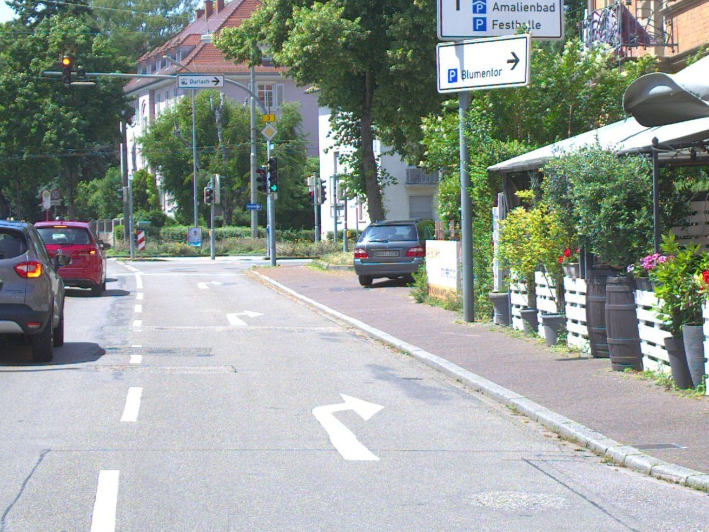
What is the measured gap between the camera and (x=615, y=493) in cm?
1094

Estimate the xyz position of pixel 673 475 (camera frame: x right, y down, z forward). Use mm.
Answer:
(2032, 1322, 11752)

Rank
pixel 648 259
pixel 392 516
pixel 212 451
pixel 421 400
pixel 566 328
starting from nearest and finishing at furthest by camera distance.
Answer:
pixel 392 516
pixel 212 451
pixel 421 400
pixel 648 259
pixel 566 328

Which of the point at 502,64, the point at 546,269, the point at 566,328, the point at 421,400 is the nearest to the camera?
the point at 421,400

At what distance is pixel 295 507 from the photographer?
33.0ft

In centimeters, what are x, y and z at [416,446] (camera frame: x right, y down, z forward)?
(44, 127, 1315)

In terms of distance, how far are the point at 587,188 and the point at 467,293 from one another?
10.6 metres

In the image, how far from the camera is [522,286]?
23.6 metres

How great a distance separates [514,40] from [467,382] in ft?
28.8

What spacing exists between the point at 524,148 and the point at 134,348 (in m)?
6.78

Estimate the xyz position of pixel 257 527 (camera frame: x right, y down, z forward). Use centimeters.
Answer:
(-48, 130, 931)

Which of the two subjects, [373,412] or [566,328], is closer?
[373,412]

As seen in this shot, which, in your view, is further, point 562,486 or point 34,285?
point 34,285

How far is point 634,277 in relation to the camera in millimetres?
18153

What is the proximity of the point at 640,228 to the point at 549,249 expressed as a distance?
3.87m

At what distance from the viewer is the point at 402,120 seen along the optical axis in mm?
55071

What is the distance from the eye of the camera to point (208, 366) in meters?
20.2

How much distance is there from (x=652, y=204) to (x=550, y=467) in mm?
6321

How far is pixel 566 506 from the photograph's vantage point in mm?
10323

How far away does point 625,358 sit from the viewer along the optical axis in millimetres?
19659

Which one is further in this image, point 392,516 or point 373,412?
point 373,412

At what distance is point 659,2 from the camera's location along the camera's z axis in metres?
32.2

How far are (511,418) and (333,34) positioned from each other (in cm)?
3466
